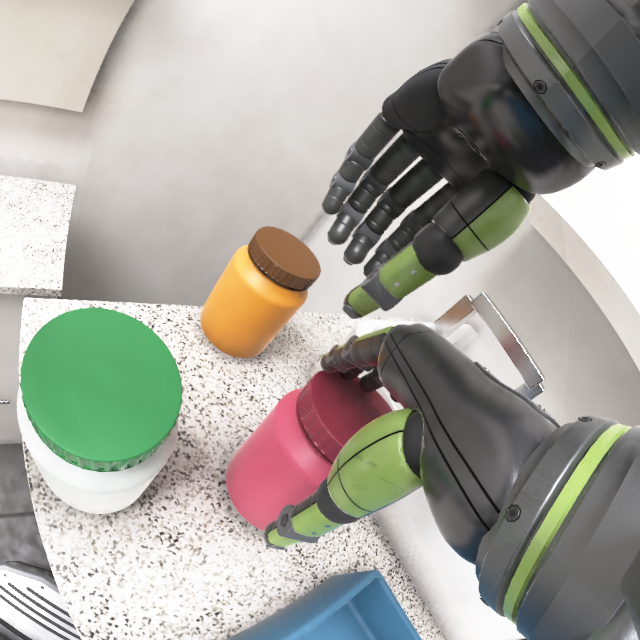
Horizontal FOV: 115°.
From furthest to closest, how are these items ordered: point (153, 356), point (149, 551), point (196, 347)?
point (196, 347), point (149, 551), point (153, 356)

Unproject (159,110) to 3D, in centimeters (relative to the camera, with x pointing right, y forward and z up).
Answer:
(-35.7, 53.6, 46.6)

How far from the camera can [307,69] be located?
0.606 metres

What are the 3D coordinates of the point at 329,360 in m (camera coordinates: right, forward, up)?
(0.006, 0.203, -0.026)

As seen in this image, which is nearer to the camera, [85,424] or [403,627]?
[85,424]

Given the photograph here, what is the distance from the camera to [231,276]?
11.75 inches

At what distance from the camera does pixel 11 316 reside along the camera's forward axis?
0.354 m

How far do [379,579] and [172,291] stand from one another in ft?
3.485

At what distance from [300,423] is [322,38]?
0.810m

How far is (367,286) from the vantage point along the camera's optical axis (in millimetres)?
145

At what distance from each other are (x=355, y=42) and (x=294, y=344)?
751 mm

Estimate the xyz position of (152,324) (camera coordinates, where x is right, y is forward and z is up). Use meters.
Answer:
(-0.177, 0.304, -0.005)

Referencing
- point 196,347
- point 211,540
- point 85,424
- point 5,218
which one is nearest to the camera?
point 85,424

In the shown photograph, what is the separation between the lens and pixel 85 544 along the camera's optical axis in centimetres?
13.9

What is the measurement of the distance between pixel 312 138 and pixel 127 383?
864 millimetres

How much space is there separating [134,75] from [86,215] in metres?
0.380

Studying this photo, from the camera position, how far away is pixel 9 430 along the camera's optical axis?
56.2 centimetres

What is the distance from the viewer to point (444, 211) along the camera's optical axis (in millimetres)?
116

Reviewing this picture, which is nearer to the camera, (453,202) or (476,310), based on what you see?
(453,202)

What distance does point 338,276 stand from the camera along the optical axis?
3.405ft

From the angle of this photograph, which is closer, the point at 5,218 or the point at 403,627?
the point at 403,627

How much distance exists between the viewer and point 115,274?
2.764ft

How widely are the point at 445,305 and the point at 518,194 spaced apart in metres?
0.732
